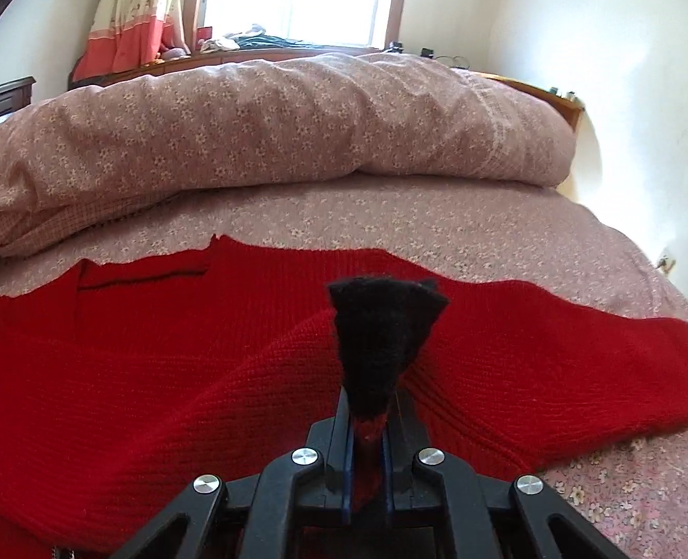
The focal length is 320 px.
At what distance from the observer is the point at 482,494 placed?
0.055m

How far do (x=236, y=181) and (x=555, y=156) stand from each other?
54.2cm

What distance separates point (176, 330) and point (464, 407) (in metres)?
0.173

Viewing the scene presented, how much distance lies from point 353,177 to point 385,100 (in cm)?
11.4

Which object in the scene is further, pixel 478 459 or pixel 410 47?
pixel 410 47

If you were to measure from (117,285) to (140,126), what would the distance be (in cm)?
16.8

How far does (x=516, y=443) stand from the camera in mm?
120

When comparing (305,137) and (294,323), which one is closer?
(294,323)

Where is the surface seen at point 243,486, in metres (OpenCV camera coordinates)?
(-0.028, 0.053, 0.068)

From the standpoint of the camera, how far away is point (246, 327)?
0.596 ft

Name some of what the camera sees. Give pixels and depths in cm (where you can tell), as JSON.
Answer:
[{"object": "bed", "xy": [628, 494]}, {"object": "rolled duvet", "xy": [266, 121], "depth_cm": 30.5}, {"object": "red sweater", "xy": [110, 380], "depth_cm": 14.2}]

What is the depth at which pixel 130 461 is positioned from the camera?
9.5cm

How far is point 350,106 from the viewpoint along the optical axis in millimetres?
331

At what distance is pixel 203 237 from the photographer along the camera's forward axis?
0.936ft

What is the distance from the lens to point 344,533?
0.300 feet

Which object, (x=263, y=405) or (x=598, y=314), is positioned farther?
(x=598, y=314)

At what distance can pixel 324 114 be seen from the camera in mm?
322

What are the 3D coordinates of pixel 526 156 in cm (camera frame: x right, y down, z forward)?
(29.8, -21.5, 44.4)
